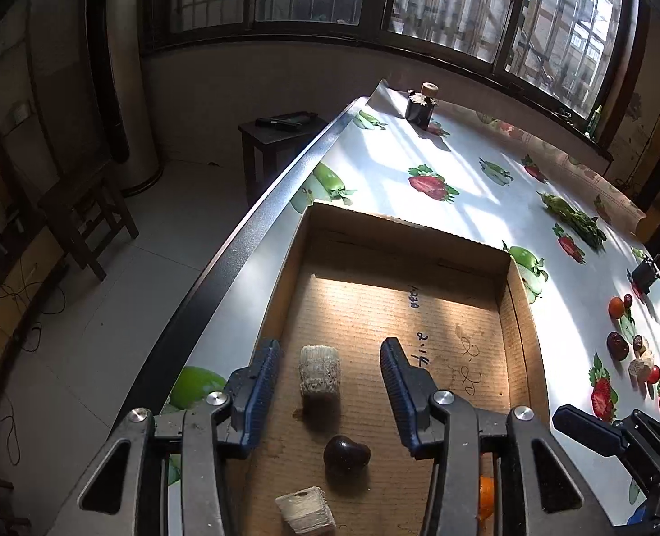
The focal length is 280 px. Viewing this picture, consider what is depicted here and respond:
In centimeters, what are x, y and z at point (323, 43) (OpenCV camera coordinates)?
(-2.8, -100.4, 93.7)

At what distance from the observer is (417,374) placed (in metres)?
0.090

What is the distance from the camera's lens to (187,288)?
1053mm

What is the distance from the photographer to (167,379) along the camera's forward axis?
15.4 cm

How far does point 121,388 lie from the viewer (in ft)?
2.427

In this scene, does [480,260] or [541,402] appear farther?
[480,260]

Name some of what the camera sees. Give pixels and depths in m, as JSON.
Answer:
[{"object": "table", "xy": [422, 149], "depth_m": 0.433}, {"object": "pale chunk", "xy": [319, 376], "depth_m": 0.153}]

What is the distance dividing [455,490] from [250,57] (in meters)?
1.542

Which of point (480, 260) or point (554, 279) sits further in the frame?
point (554, 279)

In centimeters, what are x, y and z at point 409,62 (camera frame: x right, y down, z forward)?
(33.9, -88.2, 91.4)

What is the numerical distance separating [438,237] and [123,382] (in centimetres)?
110.9

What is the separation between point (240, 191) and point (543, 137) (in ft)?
5.338

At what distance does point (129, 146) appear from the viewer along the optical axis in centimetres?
118.6

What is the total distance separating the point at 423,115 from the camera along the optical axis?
1.621 ft

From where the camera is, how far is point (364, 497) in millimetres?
127

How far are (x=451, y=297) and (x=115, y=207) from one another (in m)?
1.580

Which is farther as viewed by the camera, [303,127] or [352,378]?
[303,127]

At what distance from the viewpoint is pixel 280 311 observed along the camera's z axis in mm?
185
